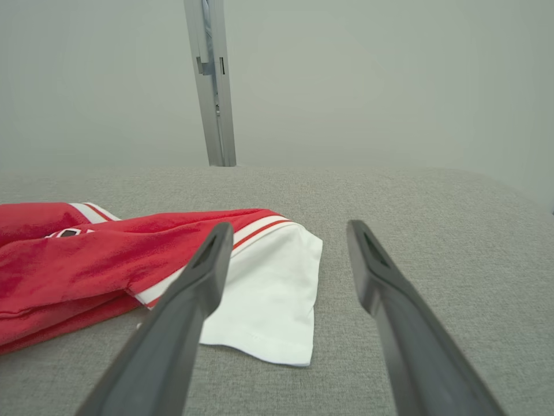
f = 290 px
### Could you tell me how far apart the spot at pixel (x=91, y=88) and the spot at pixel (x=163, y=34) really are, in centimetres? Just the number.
23.0

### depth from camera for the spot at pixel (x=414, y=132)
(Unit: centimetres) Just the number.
70.9

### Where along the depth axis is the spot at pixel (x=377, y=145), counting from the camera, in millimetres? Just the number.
730

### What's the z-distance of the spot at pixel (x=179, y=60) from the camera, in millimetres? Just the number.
642

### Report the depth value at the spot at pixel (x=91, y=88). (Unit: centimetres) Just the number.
67.9

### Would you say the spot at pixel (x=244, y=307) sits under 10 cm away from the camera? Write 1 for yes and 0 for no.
0

